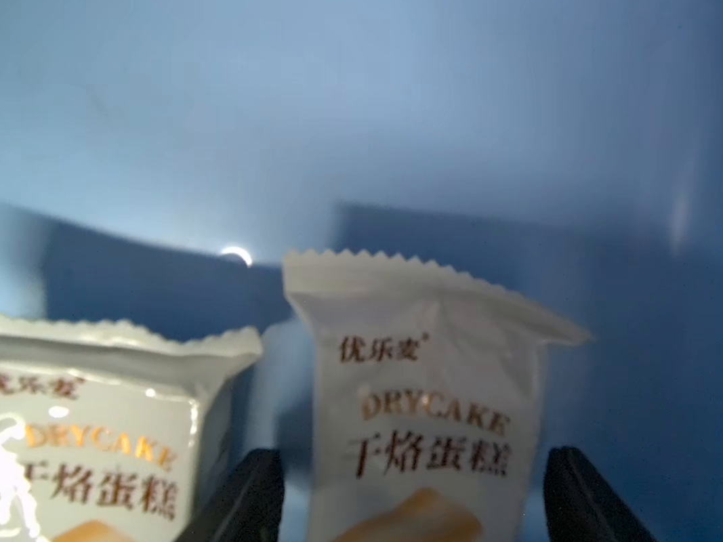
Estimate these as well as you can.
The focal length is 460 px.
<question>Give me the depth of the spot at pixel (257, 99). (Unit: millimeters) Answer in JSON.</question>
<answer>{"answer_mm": 88}</answer>
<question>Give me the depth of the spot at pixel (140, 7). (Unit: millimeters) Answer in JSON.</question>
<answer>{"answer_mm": 85}</answer>
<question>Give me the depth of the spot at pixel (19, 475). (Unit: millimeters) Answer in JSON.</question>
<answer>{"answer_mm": 91}</answer>
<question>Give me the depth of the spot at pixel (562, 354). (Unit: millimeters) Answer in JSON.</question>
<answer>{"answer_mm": 105}</answer>
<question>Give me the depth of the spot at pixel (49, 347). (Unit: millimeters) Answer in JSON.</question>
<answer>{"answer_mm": 86}</answer>
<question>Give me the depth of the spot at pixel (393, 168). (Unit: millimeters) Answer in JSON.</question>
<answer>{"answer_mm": 91}</answer>
